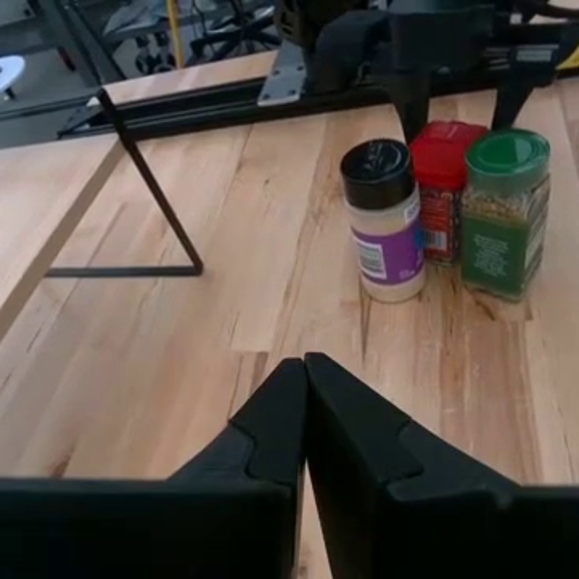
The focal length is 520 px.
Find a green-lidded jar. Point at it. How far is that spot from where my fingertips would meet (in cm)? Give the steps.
Where the fingertips would meet: pixel (306, 385), depth ≈ 11.0 cm
Green-lidded jar: pixel (502, 209), depth ≈ 30.1 cm
Forward = object depth - fingertip depth = 30.1 - 11.0 = 19.1 cm
Right of the fingertips ≈ 13.2 cm
Down from the fingertips ≈ -6.8 cm
Total distance = sqrt(forward^2 + right^2 + down^2) = sqrt(19.1^2 + 13.2^2 + (-6.8)^2) = 24.2 cm
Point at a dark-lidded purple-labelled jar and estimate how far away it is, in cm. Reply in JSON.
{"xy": [386, 217], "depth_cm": 32.9}
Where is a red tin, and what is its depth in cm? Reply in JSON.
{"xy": [446, 184], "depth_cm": 34.3}
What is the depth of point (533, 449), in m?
0.288
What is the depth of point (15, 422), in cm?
41.7
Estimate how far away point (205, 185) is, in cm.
56.0
